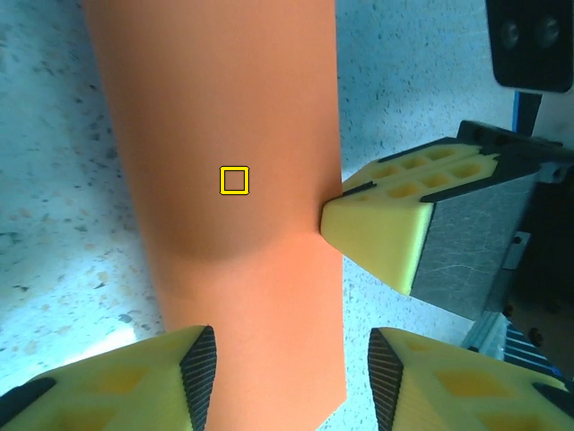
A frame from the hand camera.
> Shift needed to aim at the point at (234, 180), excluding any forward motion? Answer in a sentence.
To line the gripper up with the point at (234, 180), it should move 0.018 m left and 0.034 m up.
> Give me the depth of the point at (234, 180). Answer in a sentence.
The point at (234, 180) has a depth from the camera of 0.107 m.
